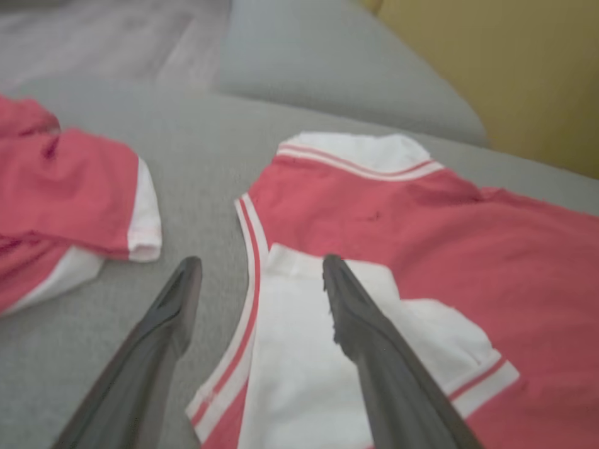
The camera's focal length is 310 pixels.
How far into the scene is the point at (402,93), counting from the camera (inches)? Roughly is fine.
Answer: The camera is 24 in from the point at (402,93).
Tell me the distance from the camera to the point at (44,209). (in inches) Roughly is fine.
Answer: 6 in or so.
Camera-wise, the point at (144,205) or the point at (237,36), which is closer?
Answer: Pretty sure it's the point at (144,205).
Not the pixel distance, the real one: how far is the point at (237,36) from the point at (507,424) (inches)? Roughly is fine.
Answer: The distance is about 30 in.
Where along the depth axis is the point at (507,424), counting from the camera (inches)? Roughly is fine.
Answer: About 7 in.
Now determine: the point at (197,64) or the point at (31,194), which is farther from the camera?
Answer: The point at (197,64) lies farther out.
